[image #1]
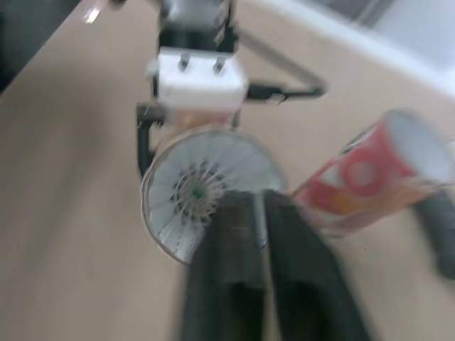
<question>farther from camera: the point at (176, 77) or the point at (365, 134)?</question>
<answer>the point at (365, 134)</answer>
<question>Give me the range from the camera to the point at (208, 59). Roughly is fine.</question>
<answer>176 millimeters</answer>
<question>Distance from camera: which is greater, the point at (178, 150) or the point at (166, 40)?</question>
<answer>the point at (166, 40)</answer>
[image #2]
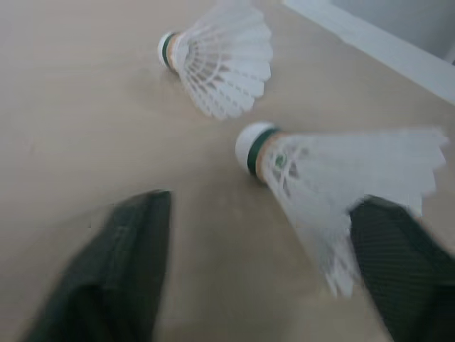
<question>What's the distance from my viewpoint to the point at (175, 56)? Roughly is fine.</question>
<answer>170 millimeters</answer>
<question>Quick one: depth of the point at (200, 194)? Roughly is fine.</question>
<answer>122 millimeters</answer>
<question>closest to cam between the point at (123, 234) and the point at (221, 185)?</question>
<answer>the point at (123, 234)</answer>
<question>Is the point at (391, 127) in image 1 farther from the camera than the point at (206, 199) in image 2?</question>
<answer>yes</answer>
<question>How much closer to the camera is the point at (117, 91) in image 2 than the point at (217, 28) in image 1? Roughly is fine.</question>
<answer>43 millimeters</answer>
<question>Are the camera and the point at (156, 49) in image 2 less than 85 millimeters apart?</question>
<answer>no</answer>
